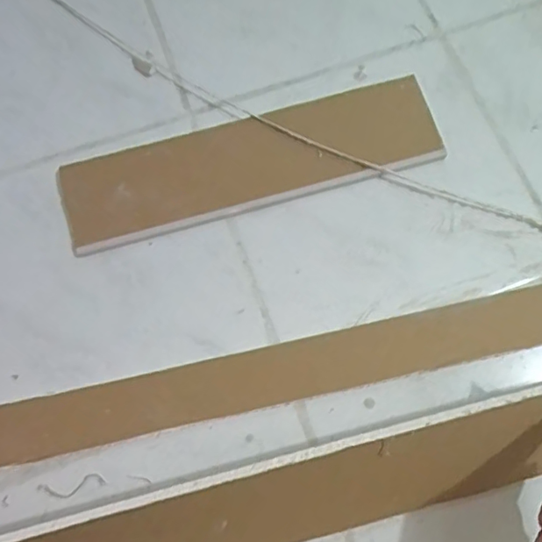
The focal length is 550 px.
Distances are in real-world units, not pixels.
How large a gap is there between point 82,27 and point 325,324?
44.5cm

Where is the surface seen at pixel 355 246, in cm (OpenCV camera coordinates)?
(8.5, -2.4, 54.9)

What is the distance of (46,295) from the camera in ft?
1.725

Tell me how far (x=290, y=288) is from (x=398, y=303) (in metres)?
0.106

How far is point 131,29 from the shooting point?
2.072 ft

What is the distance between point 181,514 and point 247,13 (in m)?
0.521

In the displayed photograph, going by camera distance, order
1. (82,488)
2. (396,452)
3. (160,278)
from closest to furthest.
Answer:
(396,452) → (82,488) → (160,278)

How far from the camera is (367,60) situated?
2.005 feet

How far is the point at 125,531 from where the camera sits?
40.8 centimetres

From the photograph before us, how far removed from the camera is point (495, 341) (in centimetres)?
51.3

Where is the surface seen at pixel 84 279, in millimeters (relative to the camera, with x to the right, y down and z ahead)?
(-183, 8, 536)

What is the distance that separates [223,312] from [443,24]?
420 millimetres

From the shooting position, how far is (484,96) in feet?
1.951

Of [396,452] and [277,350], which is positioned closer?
[396,452]

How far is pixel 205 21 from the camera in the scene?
0.613 m

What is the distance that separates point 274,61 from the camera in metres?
0.605

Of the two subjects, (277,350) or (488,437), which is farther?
(277,350)

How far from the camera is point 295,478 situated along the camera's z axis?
41.1 centimetres

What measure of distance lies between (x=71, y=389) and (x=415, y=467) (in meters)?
0.307

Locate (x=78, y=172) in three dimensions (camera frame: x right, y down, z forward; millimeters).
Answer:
(-201, -103, 569)

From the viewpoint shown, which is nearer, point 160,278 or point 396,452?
point 396,452

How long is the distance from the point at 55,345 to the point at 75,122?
238 millimetres

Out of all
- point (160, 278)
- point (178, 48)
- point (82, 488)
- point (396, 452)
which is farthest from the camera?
point (178, 48)
